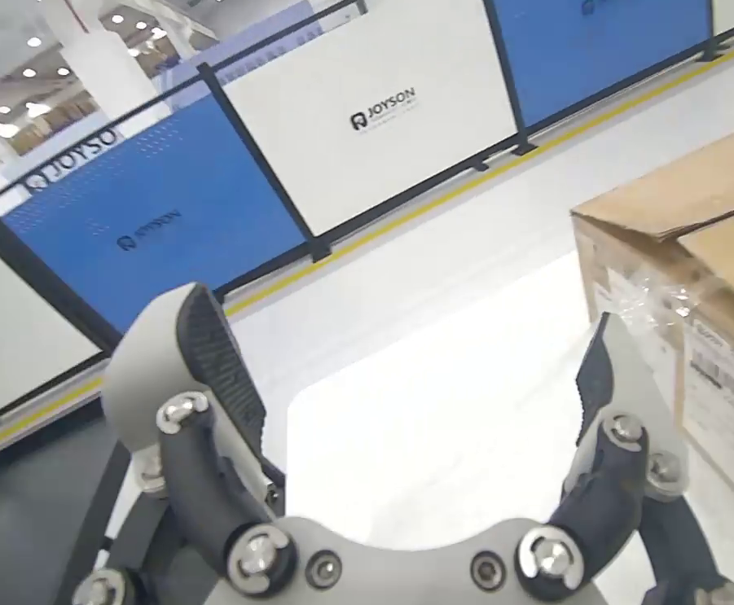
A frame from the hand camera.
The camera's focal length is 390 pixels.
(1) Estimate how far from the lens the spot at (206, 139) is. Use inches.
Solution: Somewhere near 84.0 in.
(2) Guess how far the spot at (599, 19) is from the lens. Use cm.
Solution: Its depth is about 212.6 cm.
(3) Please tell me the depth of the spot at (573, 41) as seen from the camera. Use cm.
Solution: The spot at (573, 41) sits about 217.7 cm away.
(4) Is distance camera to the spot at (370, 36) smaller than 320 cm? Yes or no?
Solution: Yes
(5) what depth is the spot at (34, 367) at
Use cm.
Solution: It's 248.4 cm away.
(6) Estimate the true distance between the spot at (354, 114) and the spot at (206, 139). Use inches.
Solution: roughly 32.3 in
